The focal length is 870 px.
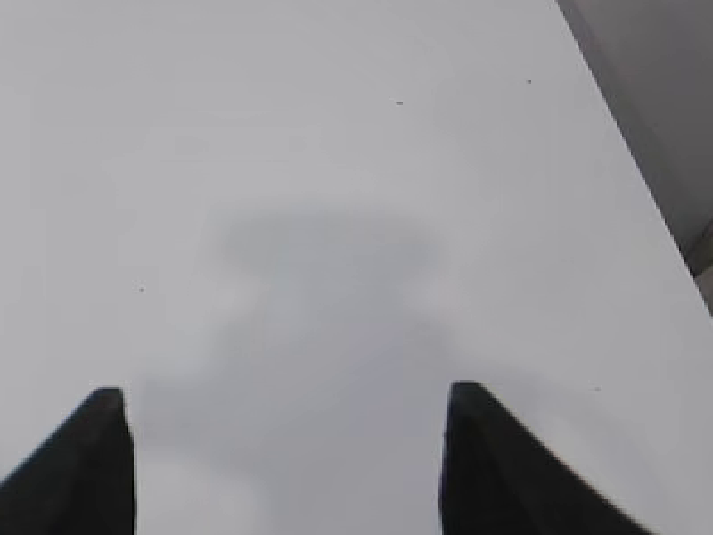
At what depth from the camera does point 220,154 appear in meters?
0.428

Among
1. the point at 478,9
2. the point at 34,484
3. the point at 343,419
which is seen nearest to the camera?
the point at 34,484

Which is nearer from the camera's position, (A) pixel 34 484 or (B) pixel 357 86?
(A) pixel 34 484

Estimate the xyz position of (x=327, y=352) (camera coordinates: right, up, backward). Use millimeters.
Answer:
(-12, -36, -369)

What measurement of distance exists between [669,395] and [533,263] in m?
0.080

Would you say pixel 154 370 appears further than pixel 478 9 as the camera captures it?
No

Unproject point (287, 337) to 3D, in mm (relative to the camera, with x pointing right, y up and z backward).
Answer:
(-29, -30, -371)

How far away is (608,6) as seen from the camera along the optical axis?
755mm

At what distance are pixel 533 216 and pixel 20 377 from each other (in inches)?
9.59

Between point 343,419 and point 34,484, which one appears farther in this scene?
point 343,419

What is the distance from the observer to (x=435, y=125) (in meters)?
0.455

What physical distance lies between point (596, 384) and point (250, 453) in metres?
0.147

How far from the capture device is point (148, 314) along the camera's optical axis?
370 millimetres

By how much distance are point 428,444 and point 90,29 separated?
293mm

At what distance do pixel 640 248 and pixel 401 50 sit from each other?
0.551 ft

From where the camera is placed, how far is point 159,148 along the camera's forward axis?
42.6 cm

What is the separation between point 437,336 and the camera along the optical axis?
0.380 metres

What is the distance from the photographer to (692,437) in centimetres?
36.6

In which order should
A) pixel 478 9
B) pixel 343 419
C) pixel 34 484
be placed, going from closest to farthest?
1. pixel 34 484
2. pixel 343 419
3. pixel 478 9

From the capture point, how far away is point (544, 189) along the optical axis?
436mm

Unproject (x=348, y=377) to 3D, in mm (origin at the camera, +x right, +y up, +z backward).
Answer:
(-3, -45, -363)

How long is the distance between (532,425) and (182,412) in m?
0.141

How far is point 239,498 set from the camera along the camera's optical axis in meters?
0.328
